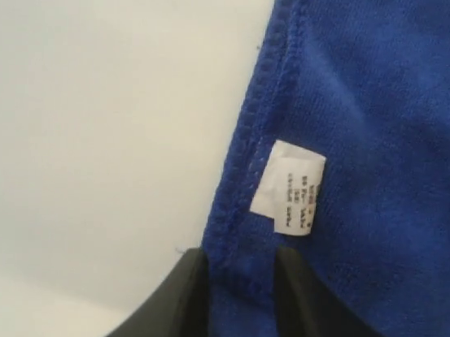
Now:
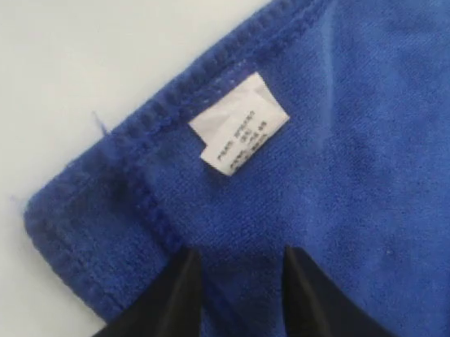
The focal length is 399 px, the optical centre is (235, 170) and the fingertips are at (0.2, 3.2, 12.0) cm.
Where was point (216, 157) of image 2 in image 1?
[285, 225]
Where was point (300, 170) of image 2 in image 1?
[363, 194]
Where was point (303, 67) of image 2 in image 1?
[312, 112]
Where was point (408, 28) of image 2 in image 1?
out of view
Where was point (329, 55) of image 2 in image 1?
[334, 77]
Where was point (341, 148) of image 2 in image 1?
[403, 142]
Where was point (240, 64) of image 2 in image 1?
[260, 142]
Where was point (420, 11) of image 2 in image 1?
out of view
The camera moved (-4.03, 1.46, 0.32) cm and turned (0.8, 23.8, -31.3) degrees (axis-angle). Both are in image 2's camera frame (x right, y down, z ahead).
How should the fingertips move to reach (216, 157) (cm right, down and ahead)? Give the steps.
In image 1: (285, 225)
Lens distortion: small
Corrected for the turn = (285, 225) rotated by (-0.8, -23.8, 31.3) degrees = (84, 206)
Disparity in x = 84 - 216 = -132 px
Pixels from centre = 84 - 235 = -151 px
Depth = (focal length * move right - pixels from centre * move ahead) / disparity = (399 * (-4.03) - (-151) * 0.32) / (-132) = (-1607.97 - (-48.32)) / (-132) = -1559.65 / (-132) = 11.8 cm
Right of the camera = (x - centre x) * depth / focal length = (216 - 235) * 11.8 / 399 = -0.6 cm
Down from the camera = (y - centre y) * depth / focal length = (157 - 170) * 11.8 / 399 = -0.4 cm
From the fingertips = (right, down, depth) - fingertips = (-0.6, -0.4, 11.8) - (0.2, 3.2, 12.0) = (-0.8, -3.6, -0.2) cm
Would the fingertips close on that exact spot? no
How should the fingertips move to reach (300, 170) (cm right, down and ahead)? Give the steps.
In image 1: (363, 194)
Lens distortion: small
Corrected for the turn = (363, 194) rotated by (-0.8, -23.8, 31.3) degrees = (170, 216)
Disparity in x = 170 - 300 = -130 px
Pixels from centre = 170 - 235 = -65 px
Depth = (focal length * move right - pixels from centre * move ahead) / disparity = (399 * (-4.03) - (-65) * 0.32) / (-130) = (-1607.97 - (-20.8)) / (-130) = -1587.17 / (-130) = 12.2 cm
Right of the camera = (x - centre x) * depth / focal length = (300 - 235) * 12.2 / 399 = 2.0 cm
Down from the camera = (y - centre y) * depth / focal length = (170 - 170) * 12.2 / 399 = 0.0 cm
From the fingertips = (right, down, depth) - fingertips = (2.0, 0.0, 12.2) - (0.2, 3.2, 12.0) = (1.8, -3.2, 0.2) cm
Would the fingertips close on that exact spot? no
